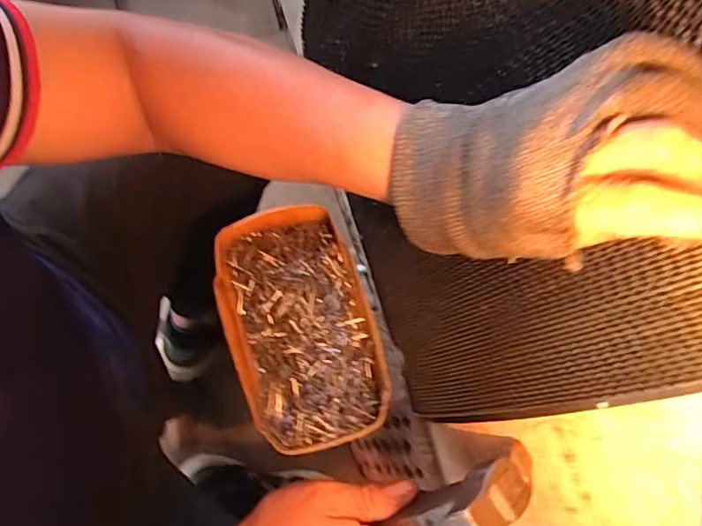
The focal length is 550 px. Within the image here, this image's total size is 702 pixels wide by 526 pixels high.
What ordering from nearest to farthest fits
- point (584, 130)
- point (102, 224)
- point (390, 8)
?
point (584, 130) → point (390, 8) → point (102, 224)

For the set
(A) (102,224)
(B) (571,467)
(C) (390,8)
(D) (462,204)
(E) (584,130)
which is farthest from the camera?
(A) (102,224)

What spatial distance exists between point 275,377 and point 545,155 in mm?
357

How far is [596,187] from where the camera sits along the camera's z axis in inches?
8.60

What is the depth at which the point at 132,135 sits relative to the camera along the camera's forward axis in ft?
1.150

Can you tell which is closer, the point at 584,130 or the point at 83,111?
the point at 584,130

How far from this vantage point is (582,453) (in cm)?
31.1

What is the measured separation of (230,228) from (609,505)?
0.361 m

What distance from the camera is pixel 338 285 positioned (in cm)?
51.2

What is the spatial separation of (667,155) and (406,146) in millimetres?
129

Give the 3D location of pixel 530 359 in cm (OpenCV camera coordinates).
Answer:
(11.0, 5.9, 33.4)

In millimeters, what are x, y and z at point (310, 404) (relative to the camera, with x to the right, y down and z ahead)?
(-38, 131, 504)

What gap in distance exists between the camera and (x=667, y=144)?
0.661 ft

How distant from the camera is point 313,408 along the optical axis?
50.3cm

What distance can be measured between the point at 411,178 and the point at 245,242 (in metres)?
0.260

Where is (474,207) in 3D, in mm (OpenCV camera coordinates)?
(58, -26, 258)

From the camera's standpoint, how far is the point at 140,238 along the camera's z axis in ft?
1.991

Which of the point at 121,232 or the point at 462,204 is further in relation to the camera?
the point at 121,232

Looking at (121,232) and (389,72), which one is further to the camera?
(121,232)

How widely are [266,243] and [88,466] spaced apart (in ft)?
0.767

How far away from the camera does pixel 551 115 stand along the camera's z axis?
23.0 centimetres

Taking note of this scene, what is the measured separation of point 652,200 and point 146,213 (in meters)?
0.514

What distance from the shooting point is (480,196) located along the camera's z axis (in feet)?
0.828
